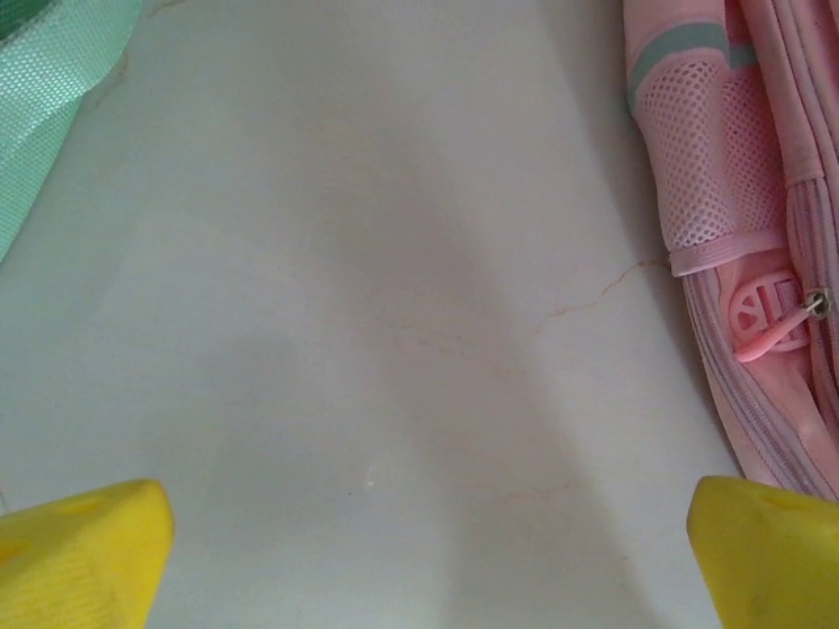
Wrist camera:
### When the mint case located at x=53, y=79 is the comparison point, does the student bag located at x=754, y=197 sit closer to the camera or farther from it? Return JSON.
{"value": "farther"}

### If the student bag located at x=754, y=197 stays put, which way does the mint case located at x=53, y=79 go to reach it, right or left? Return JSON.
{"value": "right"}

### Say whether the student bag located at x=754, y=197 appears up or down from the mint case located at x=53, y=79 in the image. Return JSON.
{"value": "down"}

